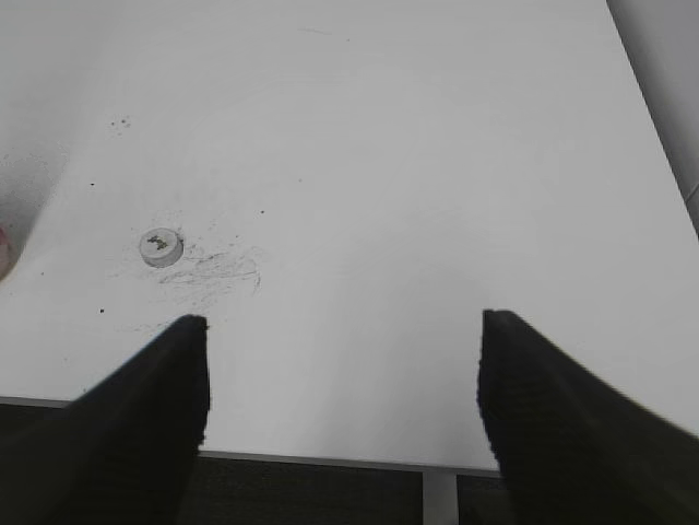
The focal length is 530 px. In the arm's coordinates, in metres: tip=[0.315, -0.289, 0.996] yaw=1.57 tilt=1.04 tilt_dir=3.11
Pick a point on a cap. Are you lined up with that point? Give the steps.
Cap: pixel (162, 247)
Spot straight below the gripper: (324, 517)
Offset right in the image: about -0.122 m
Offset up in the image: about 0.181 m
Image right, in the arm's axes = (cos(yaw), sin(yaw)) = (cos(1.57), sin(1.57)) = (0.001, 1.000)
Image up, in the arm's axes = (-sin(yaw), cos(yaw)) = (-1.000, 0.001)
Move = offset right * image right + offset up * image up = -0.122 * (0.001, 1.000) + 0.181 * (-1.000, 0.001) = (-0.181, -0.122) m
Target = tip + move = (0.315, -0.289) + (-0.181, -0.122) = (0.134, -0.411) m
Distance to move = sqrt((-0.181)^2 + (-0.122)^2) = 0.218 m
Lined up (within 0.02 m)? 0.218 >= 0.02, so no
